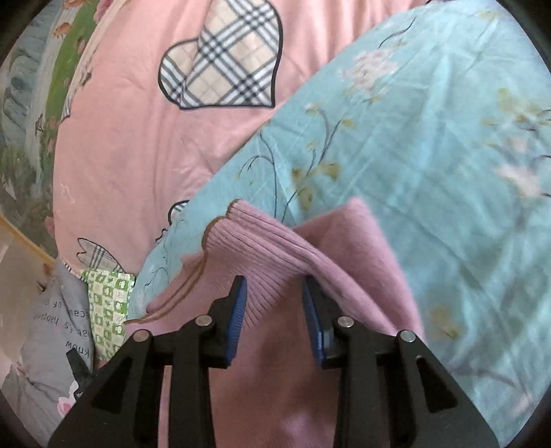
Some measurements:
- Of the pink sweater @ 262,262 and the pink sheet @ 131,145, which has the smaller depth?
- the pink sweater
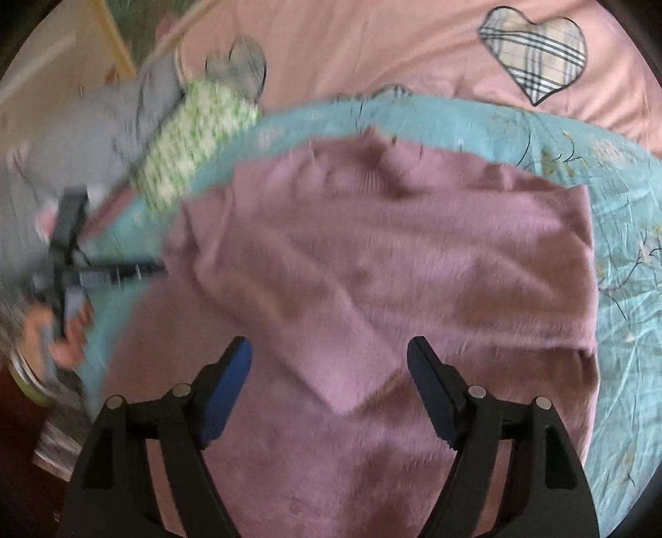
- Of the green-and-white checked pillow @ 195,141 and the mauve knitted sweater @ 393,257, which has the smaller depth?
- the mauve knitted sweater
